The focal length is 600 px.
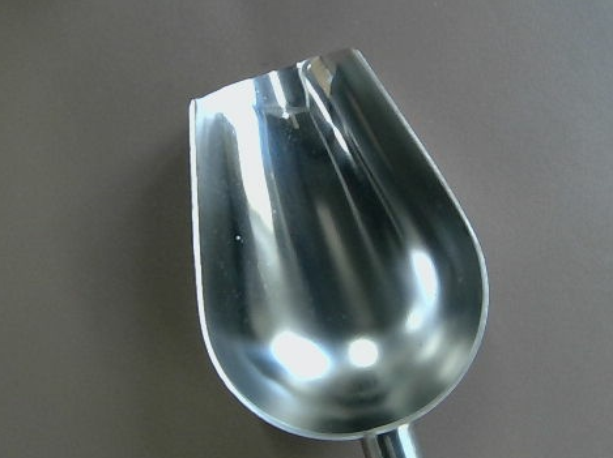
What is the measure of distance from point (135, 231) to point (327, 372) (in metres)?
0.101

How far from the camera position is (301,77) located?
24.4cm

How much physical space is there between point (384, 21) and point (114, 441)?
0.205m

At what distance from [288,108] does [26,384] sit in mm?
156

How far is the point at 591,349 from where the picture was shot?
23.3 centimetres

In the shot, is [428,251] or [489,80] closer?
[428,251]

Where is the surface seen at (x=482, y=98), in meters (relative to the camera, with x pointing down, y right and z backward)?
(-0.054, 0.073, -0.245)

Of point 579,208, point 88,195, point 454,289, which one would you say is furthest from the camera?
point 88,195

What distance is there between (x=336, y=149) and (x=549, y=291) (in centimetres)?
10.1

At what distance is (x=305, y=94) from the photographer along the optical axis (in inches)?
9.50

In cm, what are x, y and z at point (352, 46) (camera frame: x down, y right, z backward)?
(-7.7, 1.9, -25.2)

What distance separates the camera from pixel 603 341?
9.15 inches

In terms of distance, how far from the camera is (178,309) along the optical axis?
0.251 m

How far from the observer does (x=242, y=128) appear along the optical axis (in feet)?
0.788

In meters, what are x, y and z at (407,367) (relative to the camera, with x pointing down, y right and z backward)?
(0.048, 0.035, -0.209)

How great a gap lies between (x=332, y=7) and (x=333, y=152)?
0.069 m

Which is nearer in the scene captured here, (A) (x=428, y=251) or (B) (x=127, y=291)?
(A) (x=428, y=251)

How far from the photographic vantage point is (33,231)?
10.22 inches

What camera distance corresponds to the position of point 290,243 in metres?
0.229

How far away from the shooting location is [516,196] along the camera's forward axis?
0.240 m

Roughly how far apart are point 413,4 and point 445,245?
0.358ft

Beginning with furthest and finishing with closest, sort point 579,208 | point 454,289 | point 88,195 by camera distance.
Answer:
point 88,195
point 579,208
point 454,289
